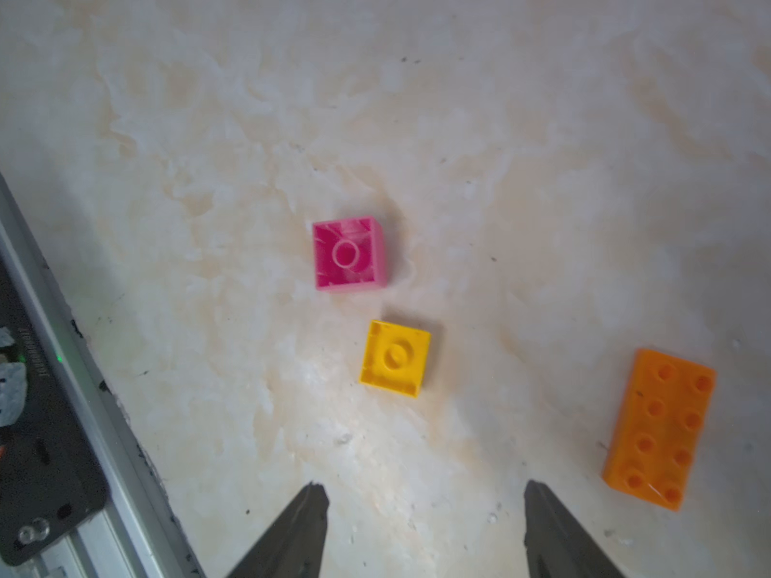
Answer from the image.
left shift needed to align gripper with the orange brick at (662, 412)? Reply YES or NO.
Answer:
NO
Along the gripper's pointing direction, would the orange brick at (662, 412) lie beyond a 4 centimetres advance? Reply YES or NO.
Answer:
YES
